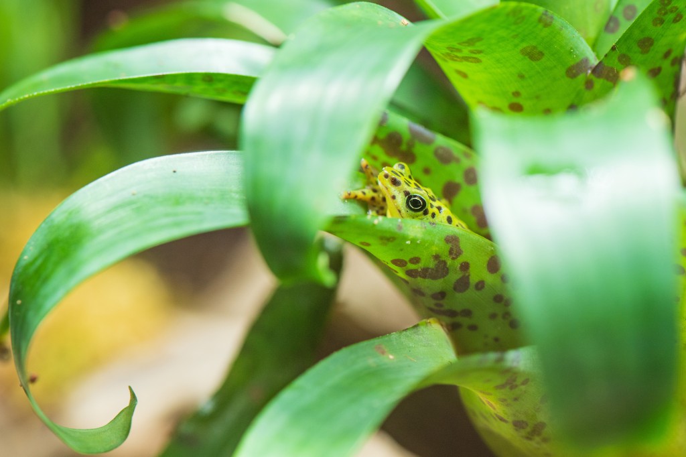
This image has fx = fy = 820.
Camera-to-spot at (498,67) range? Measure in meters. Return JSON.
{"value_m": 0.166}

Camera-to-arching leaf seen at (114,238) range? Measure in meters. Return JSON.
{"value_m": 0.141}

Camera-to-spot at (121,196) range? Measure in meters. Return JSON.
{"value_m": 0.148}

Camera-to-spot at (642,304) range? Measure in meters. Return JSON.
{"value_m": 0.112}

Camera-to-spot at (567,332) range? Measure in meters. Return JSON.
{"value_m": 0.111}

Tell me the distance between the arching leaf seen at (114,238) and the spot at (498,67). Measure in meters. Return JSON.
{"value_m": 0.083}

